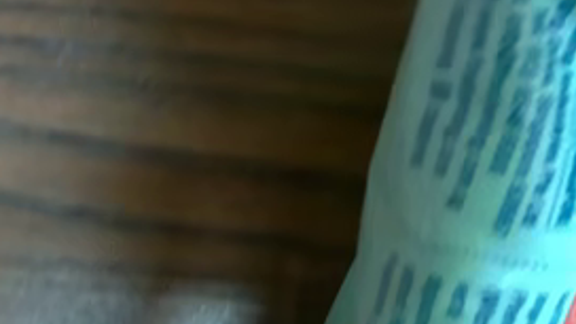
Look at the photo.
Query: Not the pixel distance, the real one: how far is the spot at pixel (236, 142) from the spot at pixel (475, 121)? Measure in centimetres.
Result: My estimate is 2.8cm.
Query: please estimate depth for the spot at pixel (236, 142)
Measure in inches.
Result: About 3.4in from the camera.
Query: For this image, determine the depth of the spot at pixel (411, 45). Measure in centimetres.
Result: Roughly 8.1cm from the viewpoint.
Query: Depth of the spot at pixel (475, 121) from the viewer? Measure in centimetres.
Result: The depth is 7.6cm.
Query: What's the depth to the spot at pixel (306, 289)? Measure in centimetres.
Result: The spot at pixel (306, 289) sits about 9.3cm away.
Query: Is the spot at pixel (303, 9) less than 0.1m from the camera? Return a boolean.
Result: True
